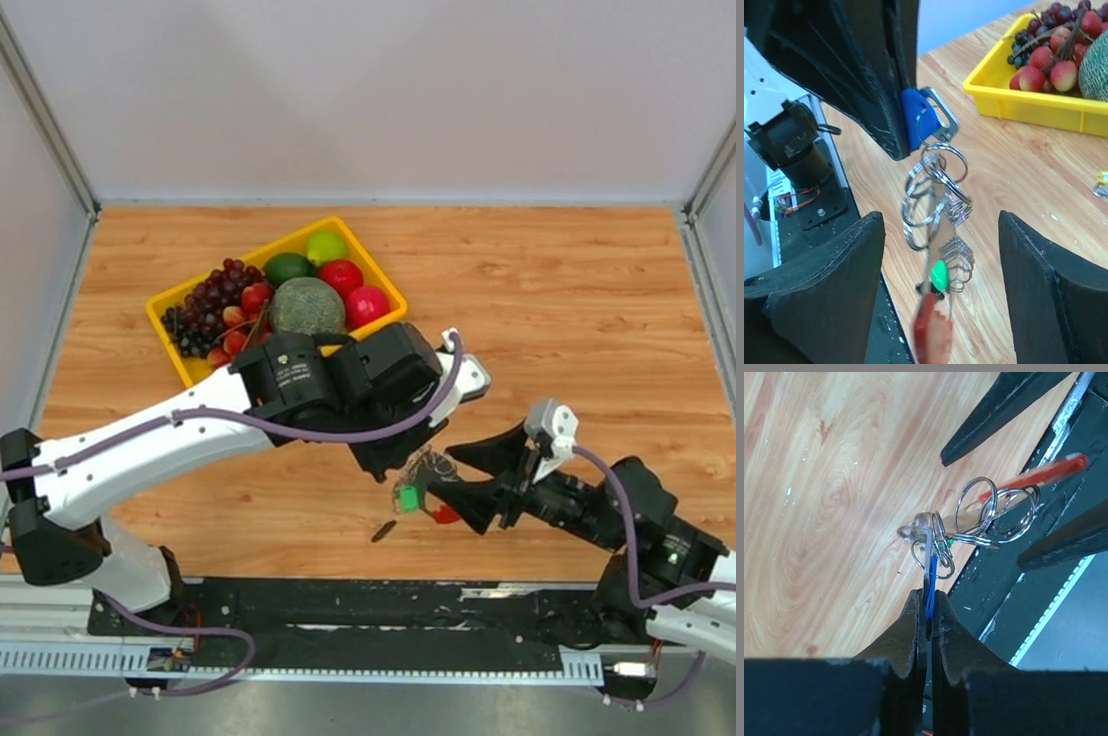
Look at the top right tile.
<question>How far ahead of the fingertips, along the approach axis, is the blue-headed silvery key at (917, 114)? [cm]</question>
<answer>About 3.0 centimeters along the axis.</answer>
